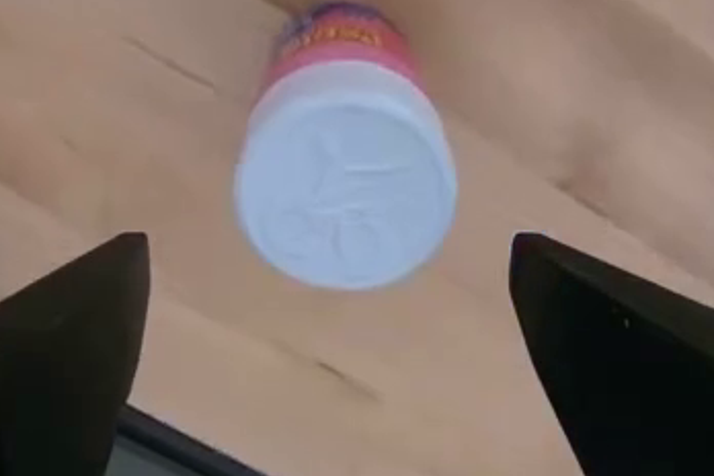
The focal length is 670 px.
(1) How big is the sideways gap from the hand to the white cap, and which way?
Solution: 0.001 metres right or so.
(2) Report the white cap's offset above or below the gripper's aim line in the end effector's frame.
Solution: Target offset 0.012 metres up.
